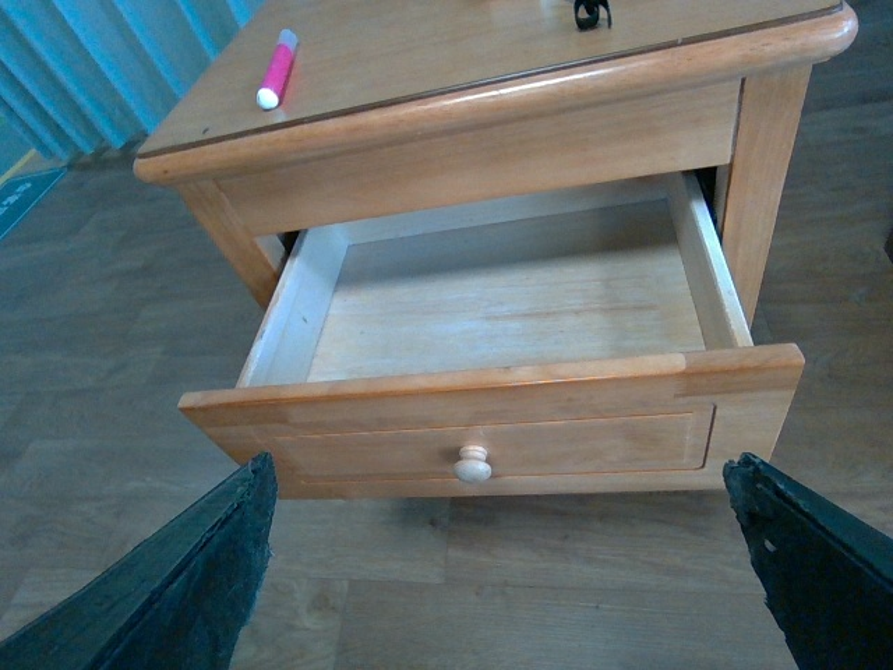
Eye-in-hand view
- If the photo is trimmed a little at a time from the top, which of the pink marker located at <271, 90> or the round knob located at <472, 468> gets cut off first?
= the pink marker
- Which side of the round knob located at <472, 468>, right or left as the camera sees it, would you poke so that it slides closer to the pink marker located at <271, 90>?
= right
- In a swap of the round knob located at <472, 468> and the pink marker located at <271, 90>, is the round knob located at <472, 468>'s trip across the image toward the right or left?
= left
